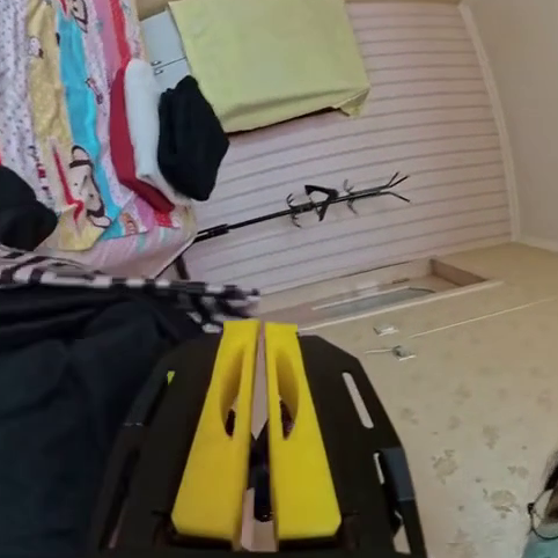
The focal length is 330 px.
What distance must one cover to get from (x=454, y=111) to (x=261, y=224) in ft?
5.65

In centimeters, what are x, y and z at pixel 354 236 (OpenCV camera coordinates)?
(54.3, -31.0, 232.6)

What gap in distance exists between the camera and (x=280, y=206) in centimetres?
228.0

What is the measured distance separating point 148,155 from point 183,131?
107 mm

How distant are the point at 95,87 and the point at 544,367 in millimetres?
1379

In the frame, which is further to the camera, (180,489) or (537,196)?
(537,196)

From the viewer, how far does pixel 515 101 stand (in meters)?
1.86

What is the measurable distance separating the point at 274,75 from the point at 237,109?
30.9cm

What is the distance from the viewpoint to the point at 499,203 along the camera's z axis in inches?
89.68

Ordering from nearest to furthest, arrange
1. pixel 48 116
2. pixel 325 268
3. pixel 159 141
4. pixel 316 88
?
pixel 48 116 → pixel 159 141 → pixel 316 88 → pixel 325 268

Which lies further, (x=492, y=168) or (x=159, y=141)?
(x=492, y=168)

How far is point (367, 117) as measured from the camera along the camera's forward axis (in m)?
2.18

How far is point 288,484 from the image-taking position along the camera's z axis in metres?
0.06

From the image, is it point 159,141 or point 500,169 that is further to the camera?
point 500,169

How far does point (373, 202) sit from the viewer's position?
7.488 ft

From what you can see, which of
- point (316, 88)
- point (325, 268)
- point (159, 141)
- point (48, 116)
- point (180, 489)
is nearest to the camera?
point (180, 489)

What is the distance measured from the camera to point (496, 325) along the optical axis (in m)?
1.05

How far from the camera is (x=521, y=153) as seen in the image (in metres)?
1.98

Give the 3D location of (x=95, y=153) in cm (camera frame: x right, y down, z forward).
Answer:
(-41.4, -30.3, 66.4)

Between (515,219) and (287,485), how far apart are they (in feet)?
9.55

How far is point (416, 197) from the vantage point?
227.6 cm

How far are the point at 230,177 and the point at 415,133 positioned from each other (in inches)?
53.84

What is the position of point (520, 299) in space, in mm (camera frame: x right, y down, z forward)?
(1067, 50, 1227)
